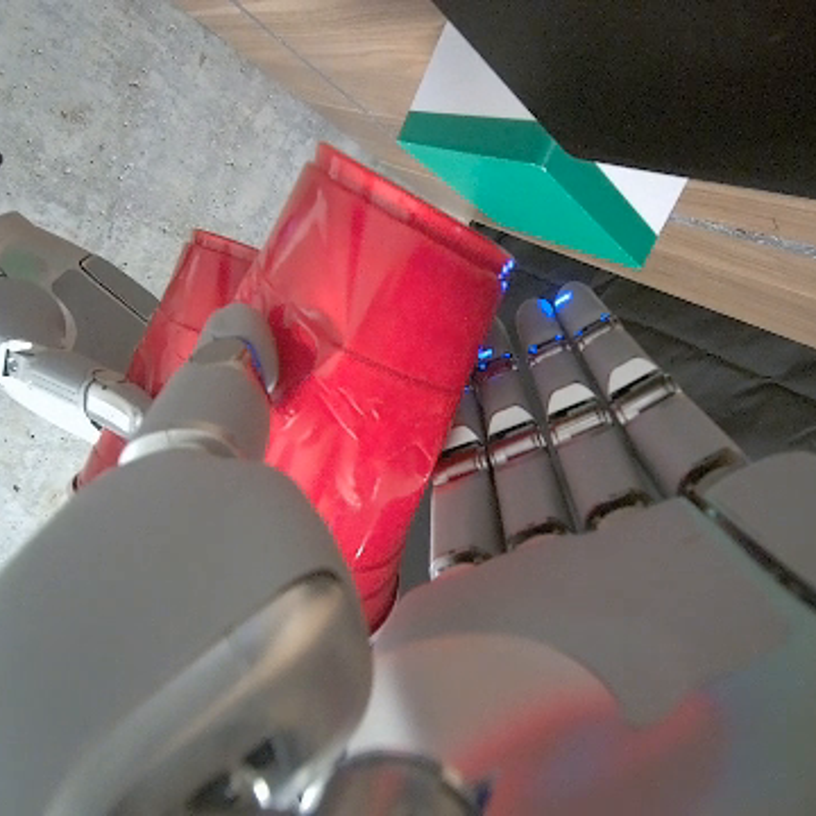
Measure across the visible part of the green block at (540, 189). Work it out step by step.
Actual size ≈ 15.8 cm
Endpoints: (431, 114), (641, 260)
Size in the image = sqrt((641 - 431)^2 + (260 - 114)^2) = 256 px
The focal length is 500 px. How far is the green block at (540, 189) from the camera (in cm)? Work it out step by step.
Distance = focal length * actual size / size in the image = 500 * 15.8 / 256 = 30.9 cm
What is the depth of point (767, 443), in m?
0.628
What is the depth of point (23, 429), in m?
0.794
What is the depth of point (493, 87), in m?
0.288
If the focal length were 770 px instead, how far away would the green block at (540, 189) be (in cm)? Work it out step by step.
Distance = focal length * actual size / size in the image = 770 * 15.8 / 256 = 47.5 cm
